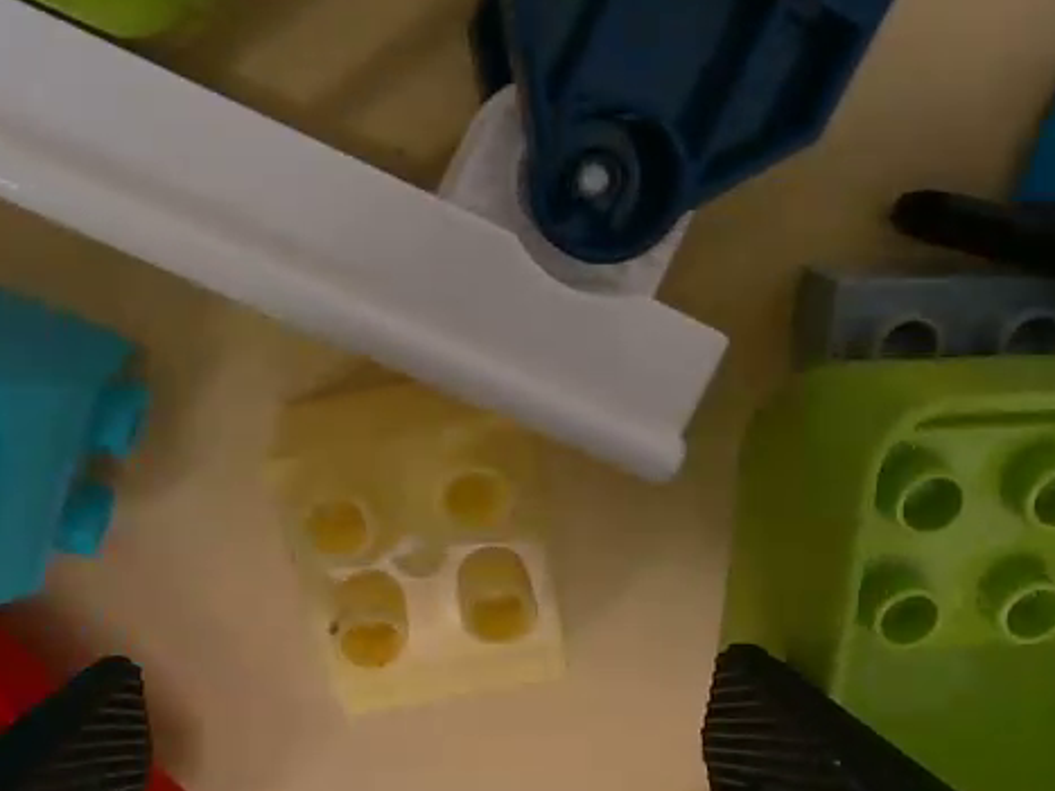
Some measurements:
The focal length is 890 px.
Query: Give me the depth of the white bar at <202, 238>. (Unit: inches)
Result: 3.1
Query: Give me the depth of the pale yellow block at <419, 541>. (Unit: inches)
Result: 4.6
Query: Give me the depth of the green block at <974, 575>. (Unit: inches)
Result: 3.5
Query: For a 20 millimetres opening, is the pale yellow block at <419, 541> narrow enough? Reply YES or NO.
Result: NO
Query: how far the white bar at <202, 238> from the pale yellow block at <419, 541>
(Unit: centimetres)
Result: 5.5
